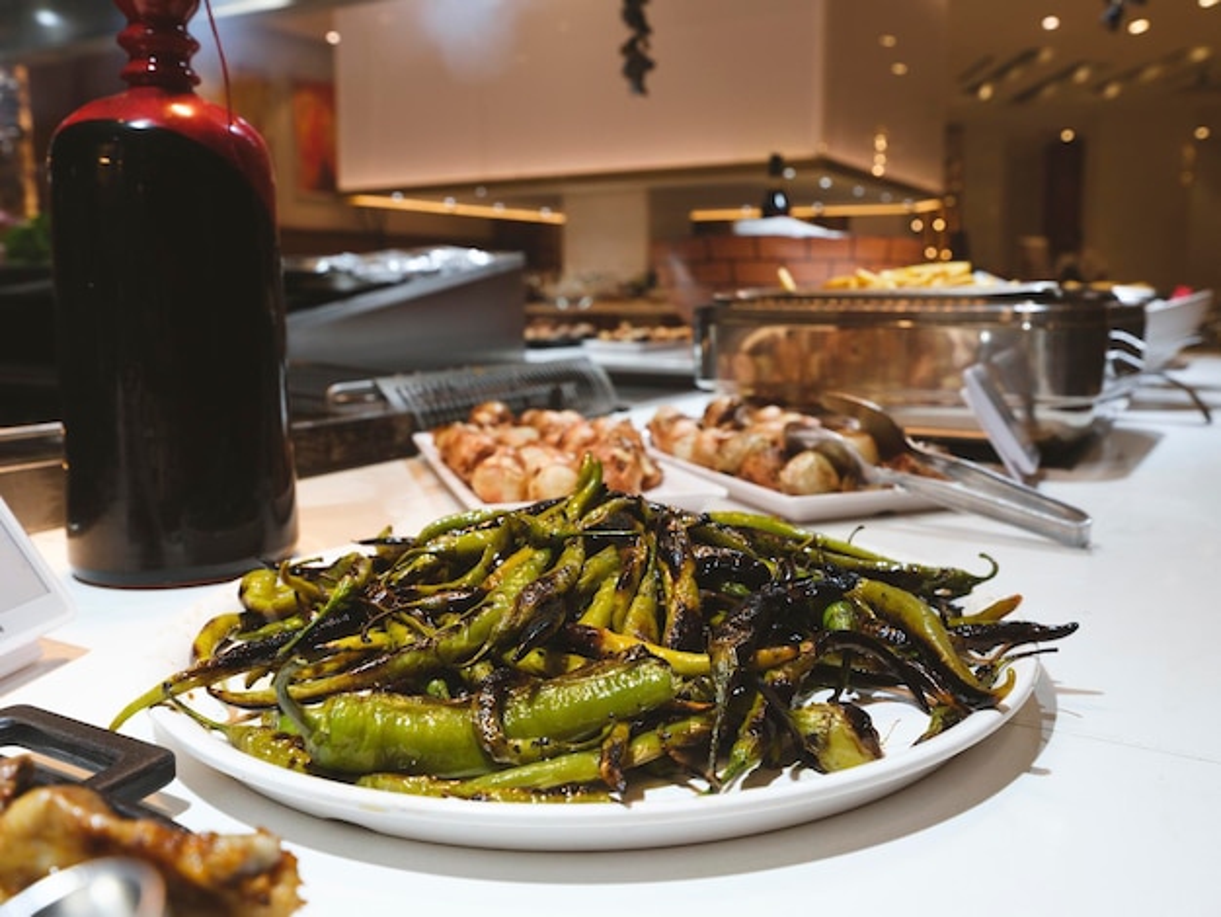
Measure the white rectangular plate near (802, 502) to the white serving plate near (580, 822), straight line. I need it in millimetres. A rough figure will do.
Taking depth into account, the white rectangular plate near (802, 502) and the white serving plate near (580, 822) are 519 mm apart.
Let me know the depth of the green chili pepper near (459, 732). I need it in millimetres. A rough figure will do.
Judging by eye, the green chili pepper near (459, 732) is 674 mm from the camera.
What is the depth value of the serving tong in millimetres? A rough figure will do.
Relative to the camera, the serving tong sits at a depth of 1144 mm.
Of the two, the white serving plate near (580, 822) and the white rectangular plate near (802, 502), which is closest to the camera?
Of the white serving plate near (580, 822) and the white rectangular plate near (802, 502), the shallower in depth is the white serving plate.
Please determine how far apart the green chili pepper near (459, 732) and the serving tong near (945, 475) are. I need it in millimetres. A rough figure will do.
In the real scene, the green chili pepper near (459, 732) and the serving tong near (945, 475) are separated by 563 mm, point to point.
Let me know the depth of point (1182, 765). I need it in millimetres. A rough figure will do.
The z-distance from the camera to point (1182, 765) is 726 mm.
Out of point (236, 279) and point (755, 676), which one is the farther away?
From the camera's viewpoint, the farther of point (236, 279) and point (755, 676) is point (236, 279).
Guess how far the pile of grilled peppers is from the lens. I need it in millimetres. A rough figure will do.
Judging by eye, the pile of grilled peppers is 724 mm from the camera.
